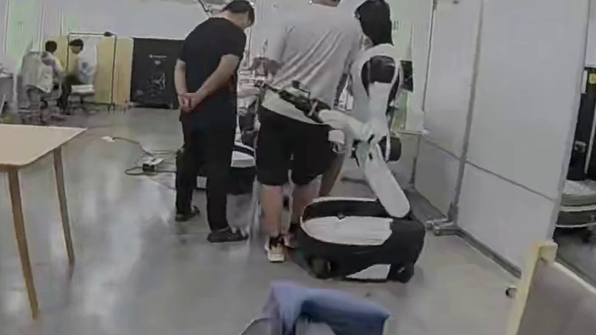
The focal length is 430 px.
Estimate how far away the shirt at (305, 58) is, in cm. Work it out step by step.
Actual size ≈ 41.9 cm
Edge pixels: (271, 40), (341, 77)
Apparent size = √((341 - 271)² + (77 - 40)²) = 79 px
Depth = focal length × actual size / apparent size = 430 × 41.9 / 79 = 228.1 cm
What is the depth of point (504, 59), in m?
2.644
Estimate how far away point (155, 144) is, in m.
5.201
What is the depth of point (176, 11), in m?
7.352
